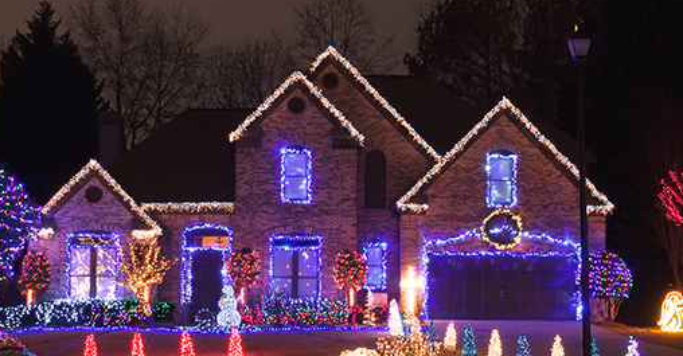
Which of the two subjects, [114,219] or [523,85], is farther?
[523,85]

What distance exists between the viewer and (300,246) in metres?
39.7

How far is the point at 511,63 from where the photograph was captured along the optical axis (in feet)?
188

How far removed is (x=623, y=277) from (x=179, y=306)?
14920 millimetres

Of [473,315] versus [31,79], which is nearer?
[473,315]

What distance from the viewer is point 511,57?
2257 inches

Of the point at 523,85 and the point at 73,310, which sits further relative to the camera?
the point at 523,85

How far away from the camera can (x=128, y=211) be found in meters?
39.6

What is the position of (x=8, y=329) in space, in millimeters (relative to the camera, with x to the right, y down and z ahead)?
(-10331, 4719, 36417)

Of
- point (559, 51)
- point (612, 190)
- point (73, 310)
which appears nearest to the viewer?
point (73, 310)

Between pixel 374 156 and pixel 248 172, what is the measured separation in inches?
177

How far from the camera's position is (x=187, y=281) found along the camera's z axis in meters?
40.3

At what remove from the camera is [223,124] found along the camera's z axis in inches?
1776

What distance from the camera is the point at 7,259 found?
41.5 meters

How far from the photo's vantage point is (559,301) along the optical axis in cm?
3929

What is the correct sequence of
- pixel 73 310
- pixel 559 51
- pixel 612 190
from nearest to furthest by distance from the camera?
pixel 73 310
pixel 612 190
pixel 559 51

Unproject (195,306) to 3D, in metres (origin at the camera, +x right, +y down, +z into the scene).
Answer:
(-4.97, 4.40, 39.88)

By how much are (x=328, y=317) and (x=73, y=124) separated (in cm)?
2897

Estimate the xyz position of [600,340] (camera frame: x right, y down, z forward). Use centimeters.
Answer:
(678, 426, 3048)

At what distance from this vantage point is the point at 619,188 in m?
46.3

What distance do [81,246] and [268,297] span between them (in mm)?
6909

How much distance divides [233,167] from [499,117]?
9.75 meters

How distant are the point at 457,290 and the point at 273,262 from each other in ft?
20.7
